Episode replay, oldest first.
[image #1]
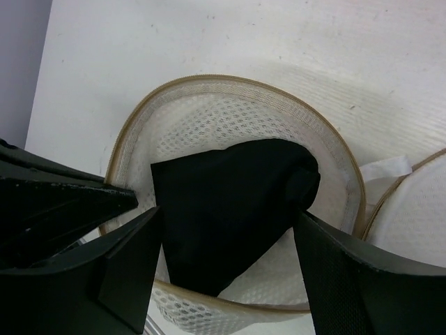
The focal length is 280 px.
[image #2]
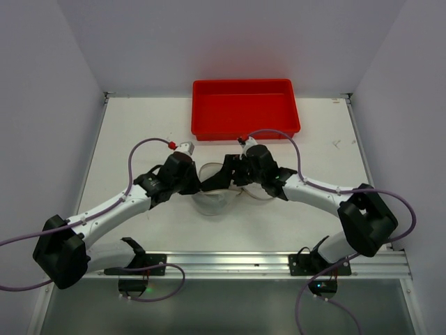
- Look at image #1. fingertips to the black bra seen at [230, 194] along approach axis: 1.8 centimetres
